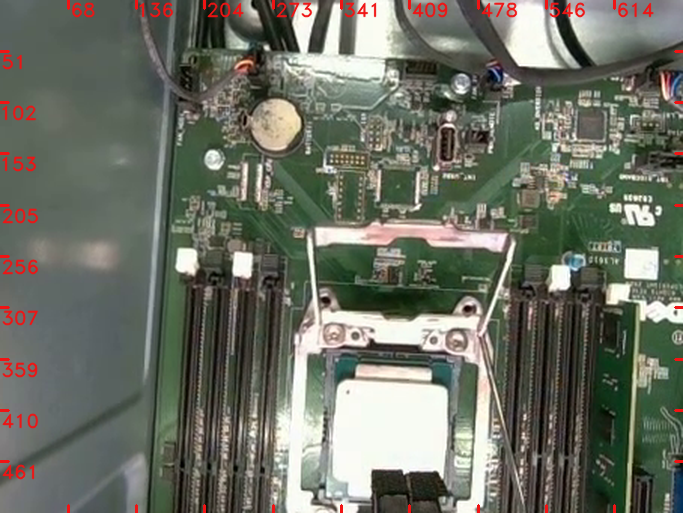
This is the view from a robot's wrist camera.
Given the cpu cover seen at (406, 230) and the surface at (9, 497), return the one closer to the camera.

the surface at (9, 497)

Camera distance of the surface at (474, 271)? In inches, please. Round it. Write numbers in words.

nine inches

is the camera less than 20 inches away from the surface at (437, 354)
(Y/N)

Y

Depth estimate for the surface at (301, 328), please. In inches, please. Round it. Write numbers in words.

nine inches

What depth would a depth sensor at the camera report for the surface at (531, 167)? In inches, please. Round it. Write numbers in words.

nine inches

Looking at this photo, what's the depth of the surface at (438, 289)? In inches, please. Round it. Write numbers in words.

nine inches

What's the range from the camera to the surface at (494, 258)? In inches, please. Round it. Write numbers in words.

nine inches

